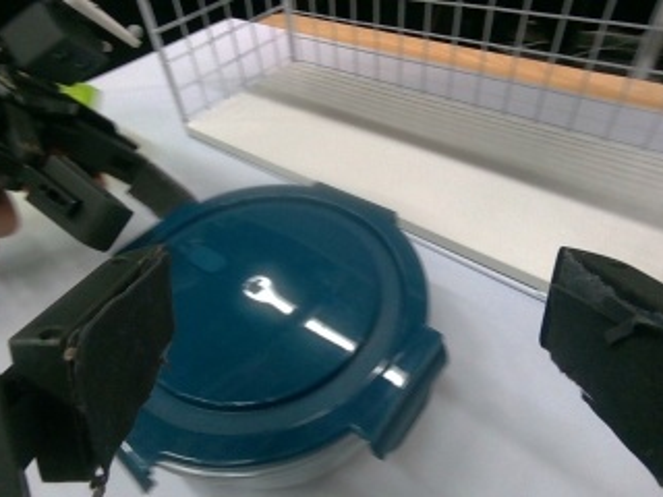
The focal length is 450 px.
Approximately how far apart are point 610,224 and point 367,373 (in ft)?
0.667

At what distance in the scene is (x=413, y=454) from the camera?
0.204 meters

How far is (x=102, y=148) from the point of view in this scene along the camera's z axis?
247mm

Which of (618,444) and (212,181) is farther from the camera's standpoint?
(212,181)

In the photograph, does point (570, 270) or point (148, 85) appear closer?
point (570, 270)

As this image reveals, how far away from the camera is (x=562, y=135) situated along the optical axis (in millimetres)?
348

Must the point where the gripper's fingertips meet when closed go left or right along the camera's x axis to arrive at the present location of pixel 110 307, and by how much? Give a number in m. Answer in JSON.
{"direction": "left", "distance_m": 0.039}

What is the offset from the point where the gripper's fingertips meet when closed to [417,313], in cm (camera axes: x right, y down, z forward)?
(2.9, 1.7, 6.3)

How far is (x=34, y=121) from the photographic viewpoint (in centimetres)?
21.3

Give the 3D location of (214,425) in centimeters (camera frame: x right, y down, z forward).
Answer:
(-4.0, 6.0, 15.0)

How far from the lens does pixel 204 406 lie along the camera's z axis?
0.508 feet

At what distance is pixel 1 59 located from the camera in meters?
0.208

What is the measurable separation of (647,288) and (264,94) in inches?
16.27

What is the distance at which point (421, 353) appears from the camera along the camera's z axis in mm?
162

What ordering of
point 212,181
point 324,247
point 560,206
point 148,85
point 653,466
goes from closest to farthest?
point 653,466 < point 324,247 < point 560,206 < point 212,181 < point 148,85

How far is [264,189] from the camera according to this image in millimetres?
240

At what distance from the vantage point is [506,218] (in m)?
0.288

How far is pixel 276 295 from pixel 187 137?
0.950ft

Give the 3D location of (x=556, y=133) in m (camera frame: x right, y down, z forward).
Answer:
(0.171, -0.088, 0.350)

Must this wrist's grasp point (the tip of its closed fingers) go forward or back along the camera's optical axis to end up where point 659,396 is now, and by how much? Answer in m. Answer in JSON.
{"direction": "back", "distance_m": 0.044}

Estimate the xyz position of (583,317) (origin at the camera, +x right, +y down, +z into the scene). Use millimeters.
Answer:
(46, 13, 84)

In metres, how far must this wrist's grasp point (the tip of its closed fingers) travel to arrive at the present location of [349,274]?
0.080

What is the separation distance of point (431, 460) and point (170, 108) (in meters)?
0.418

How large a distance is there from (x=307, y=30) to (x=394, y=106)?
0.258 m

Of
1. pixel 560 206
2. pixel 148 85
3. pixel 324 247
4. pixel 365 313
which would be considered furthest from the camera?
pixel 148 85

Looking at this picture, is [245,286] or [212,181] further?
[212,181]

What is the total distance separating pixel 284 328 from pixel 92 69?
0.192m
